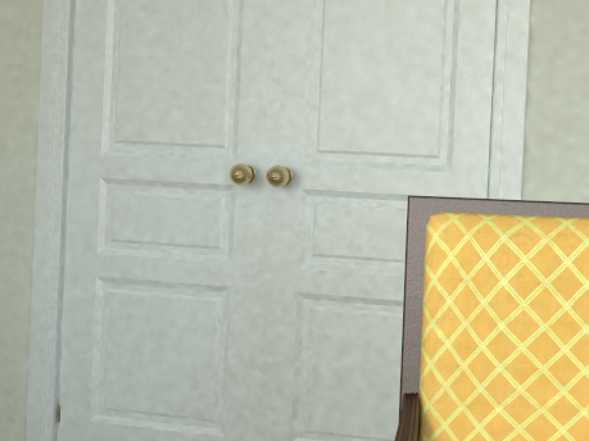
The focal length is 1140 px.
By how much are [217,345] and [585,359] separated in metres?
2.04

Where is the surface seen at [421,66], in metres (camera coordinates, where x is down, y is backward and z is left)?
(-0.47, -3.43, -0.39)

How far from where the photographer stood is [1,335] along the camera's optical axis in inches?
157

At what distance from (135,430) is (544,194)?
155 centimetres

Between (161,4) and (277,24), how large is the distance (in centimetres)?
41

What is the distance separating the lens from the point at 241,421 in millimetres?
3692

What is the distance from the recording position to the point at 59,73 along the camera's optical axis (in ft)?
12.6

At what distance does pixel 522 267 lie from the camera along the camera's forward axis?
183 centimetres

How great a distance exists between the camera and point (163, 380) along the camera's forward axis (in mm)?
3790

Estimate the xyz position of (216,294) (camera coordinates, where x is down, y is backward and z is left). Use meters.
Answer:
(0.23, -3.71, 0.25)

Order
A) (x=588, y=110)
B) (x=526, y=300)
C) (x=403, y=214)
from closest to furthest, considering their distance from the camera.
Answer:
(x=526, y=300), (x=588, y=110), (x=403, y=214)

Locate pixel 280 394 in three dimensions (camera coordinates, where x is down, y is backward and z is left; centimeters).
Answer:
(55, -364, 4)

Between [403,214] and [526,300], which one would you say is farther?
[403,214]

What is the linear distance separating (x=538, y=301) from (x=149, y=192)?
2.15 m

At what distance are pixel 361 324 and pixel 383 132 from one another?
1.97 ft

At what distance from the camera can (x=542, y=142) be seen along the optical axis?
3294 mm

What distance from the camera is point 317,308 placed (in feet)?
11.8

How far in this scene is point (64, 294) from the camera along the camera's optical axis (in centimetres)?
391

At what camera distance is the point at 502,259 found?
6.03ft

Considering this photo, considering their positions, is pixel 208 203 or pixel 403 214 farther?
pixel 208 203

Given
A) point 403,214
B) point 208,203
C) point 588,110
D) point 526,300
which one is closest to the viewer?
point 526,300

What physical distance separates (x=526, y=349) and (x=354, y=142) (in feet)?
5.78
